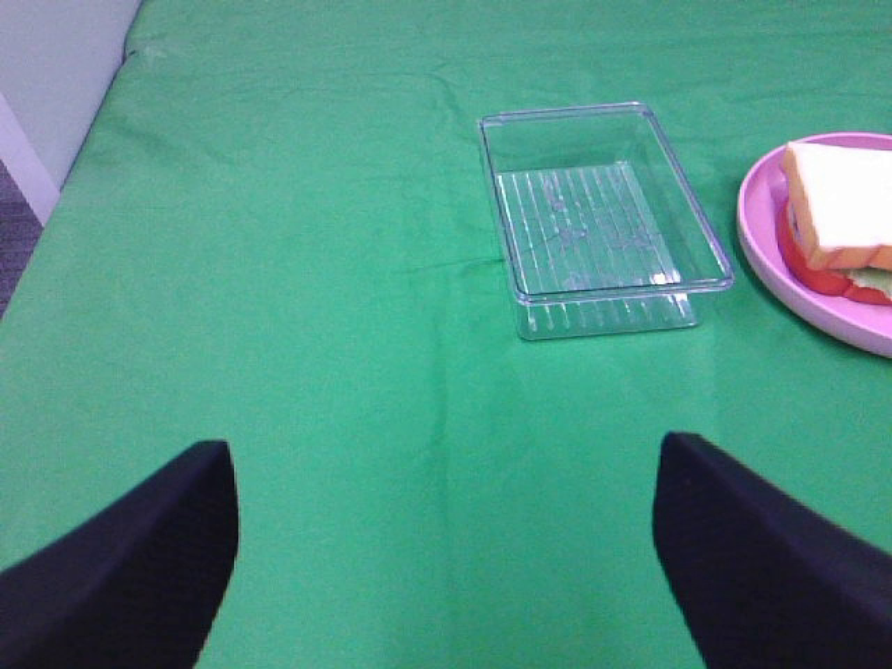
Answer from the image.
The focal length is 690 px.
how much left or right till im lined up with the tray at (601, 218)
Answer in cm. Roughly is fine.
right by 13
how far from the sandwich are the gripper tips right now
Answer in cm. Roughly is fine. Leave out the unit.
42
